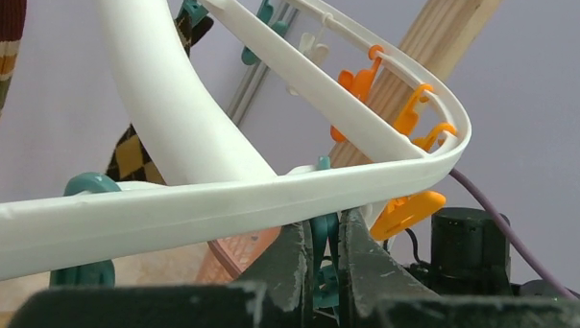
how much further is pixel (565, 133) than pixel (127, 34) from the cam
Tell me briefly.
It's 41 cm deeper.
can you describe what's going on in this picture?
a white plastic hanging rack with colorful clips on it fills most of the view, and dark gripper fingers are at the bottom next to a teal clip. behind it there's a plain pale wall, a wooden beam, some patterned fabric on the left and a black cylindrical object with a cable nearby on the right.
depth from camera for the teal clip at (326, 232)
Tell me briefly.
The depth is 13 cm.
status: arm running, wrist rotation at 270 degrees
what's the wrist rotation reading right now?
270 degrees
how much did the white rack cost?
can't tell from the photo
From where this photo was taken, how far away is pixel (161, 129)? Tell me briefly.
Close to 13 cm.
